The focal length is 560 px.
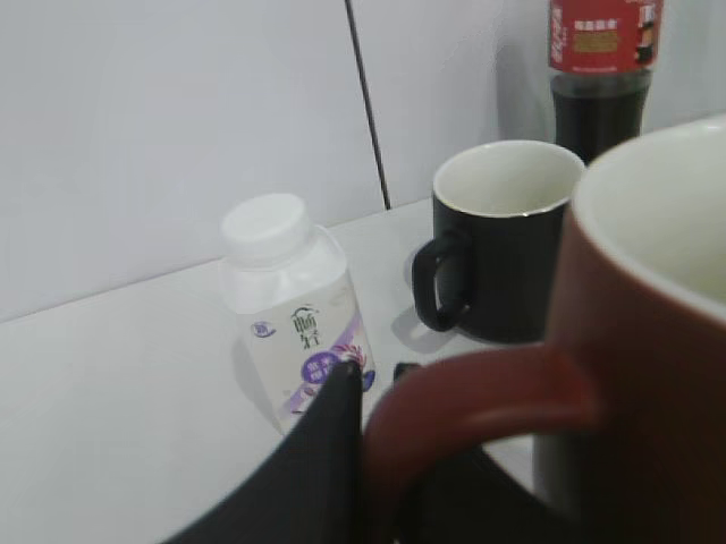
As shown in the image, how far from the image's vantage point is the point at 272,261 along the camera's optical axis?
237 mm

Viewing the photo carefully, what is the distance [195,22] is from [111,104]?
0.077m

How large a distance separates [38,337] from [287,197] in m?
0.263

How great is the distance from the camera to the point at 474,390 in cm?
7.7

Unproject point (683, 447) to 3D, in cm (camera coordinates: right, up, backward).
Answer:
(3.9, -2.4, -6.8)

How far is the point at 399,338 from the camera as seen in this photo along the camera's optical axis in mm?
336

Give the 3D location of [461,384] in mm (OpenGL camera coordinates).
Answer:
(14, -18, -78)

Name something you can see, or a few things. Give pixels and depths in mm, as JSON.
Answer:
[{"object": "handle", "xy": [487, 396], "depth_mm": 76}, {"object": "white drink bottle", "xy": [288, 305], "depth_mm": 240}]

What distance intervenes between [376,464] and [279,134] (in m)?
0.350

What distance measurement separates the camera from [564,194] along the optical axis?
29.4cm

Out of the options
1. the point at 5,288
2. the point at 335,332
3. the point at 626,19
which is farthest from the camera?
the point at 5,288

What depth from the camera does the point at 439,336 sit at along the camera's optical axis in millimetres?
331

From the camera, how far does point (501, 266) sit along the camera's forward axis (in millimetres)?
284

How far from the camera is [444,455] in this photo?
0.079 metres

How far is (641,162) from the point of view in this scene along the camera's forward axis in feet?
0.341

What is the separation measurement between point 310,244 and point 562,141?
0.205m

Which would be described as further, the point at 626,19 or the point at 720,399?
the point at 626,19
